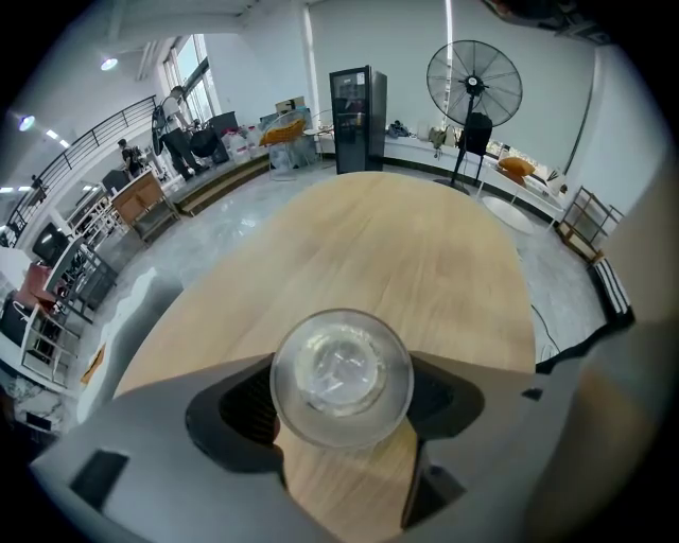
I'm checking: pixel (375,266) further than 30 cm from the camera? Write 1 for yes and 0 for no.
0

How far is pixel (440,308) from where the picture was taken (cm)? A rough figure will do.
17 cm

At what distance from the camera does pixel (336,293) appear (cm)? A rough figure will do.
19 cm

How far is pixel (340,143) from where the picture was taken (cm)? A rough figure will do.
139 cm

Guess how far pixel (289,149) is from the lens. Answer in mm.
1873 mm

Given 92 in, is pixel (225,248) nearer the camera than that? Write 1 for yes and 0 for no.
1

